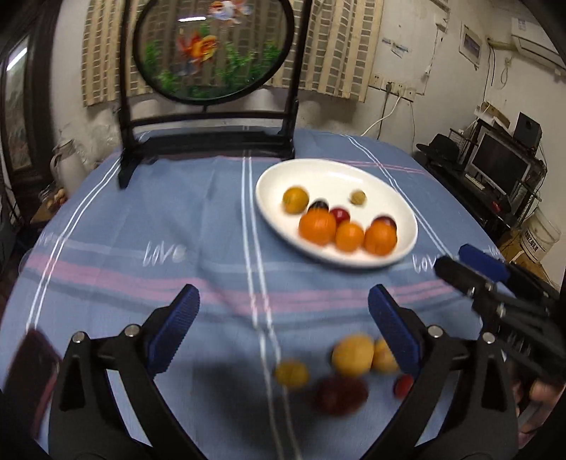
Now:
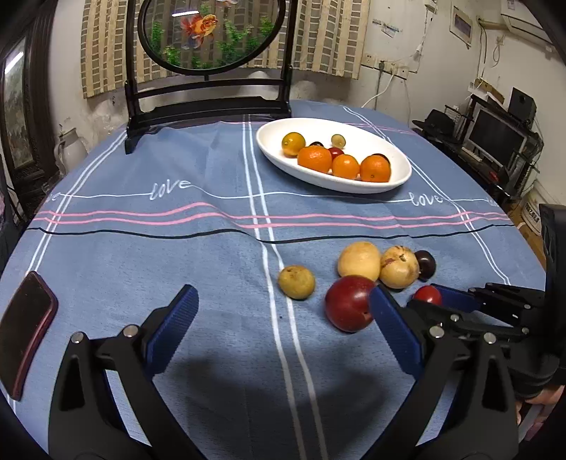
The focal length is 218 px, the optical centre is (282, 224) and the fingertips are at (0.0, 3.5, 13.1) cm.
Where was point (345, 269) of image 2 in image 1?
[338, 362]
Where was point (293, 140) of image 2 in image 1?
[295, 198]
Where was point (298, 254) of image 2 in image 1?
[294, 341]
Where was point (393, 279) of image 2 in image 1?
[385, 368]
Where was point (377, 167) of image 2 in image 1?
[383, 238]
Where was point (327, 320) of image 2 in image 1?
[318, 407]
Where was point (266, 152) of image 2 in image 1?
[266, 215]
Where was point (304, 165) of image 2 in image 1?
[306, 236]
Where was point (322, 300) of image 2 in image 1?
[315, 387]
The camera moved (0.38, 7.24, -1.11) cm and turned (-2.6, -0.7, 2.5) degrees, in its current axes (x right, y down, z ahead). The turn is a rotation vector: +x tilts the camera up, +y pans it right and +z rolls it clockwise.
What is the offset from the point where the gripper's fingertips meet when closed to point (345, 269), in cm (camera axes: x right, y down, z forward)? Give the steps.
Same point in image 1: (338, 362)
Lens distortion: too large to triangulate
Depth by eye ≈ 16.6 cm
Right of the camera ≈ 5.0 cm
Down from the camera ≈ 3.6 cm
Offset = (right, down, depth) - fingertips = (5.0, 3.6, 16.6) - (0.0, 3.5, 13.1) = (5.0, 0.1, 3.5) cm
Between the fingers? no
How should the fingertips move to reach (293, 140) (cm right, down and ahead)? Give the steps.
Same point in image 1: (295, 198)
Lens distortion: too large to triangulate
Depth by eye ≈ 29.7 cm
Right of the camera ≈ 1.5 cm
Down from the camera ≈ -12.1 cm
Offset = (right, down, depth) - fingertips = (1.5, -12.1, 29.7) - (0.0, 3.5, 13.1) = (1.5, -15.6, 16.6) cm
Between the fingers? no
